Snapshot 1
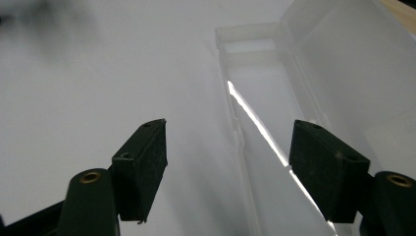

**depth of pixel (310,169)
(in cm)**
~8.6 cm

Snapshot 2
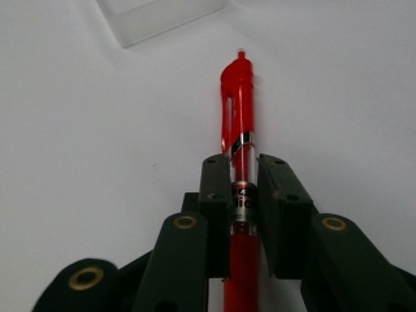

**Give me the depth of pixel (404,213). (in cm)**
~10.6 cm

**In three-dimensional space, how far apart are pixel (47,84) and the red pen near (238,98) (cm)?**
~11.3 cm

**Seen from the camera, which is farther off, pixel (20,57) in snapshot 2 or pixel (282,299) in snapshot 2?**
pixel (20,57) in snapshot 2

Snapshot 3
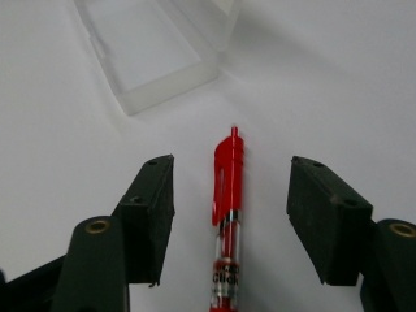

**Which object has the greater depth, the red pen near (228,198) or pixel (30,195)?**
pixel (30,195)

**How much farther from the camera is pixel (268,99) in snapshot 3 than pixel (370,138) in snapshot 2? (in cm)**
6.2 cm

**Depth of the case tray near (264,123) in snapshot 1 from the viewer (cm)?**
~19.5 cm

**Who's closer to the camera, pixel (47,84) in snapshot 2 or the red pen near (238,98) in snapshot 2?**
the red pen near (238,98) in snapshot 2

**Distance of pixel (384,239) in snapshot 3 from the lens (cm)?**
~6.3 cm

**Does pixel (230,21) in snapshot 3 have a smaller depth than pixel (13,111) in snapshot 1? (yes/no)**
yes

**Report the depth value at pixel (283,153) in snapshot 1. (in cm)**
~18.0 cm

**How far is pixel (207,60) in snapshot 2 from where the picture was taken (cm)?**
~15.7 cm

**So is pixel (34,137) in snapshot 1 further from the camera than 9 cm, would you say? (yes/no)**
yes

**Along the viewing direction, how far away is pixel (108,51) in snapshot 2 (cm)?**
~17.0 cm

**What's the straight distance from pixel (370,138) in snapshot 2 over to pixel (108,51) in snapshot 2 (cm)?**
~15.0 cm

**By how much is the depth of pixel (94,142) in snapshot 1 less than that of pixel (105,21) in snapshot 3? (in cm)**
6.5 cm

